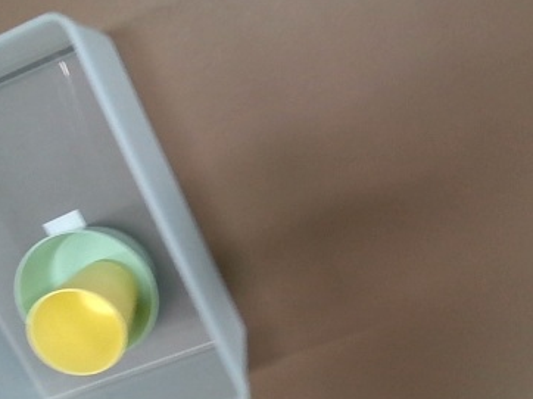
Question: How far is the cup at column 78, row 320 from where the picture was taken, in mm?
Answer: 457 millimetres

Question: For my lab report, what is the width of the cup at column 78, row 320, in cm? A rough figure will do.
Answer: 9 centimetres

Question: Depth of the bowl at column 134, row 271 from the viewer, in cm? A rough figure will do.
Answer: 53 centimetres

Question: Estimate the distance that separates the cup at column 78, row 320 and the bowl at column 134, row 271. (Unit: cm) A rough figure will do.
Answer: 8 centimetres

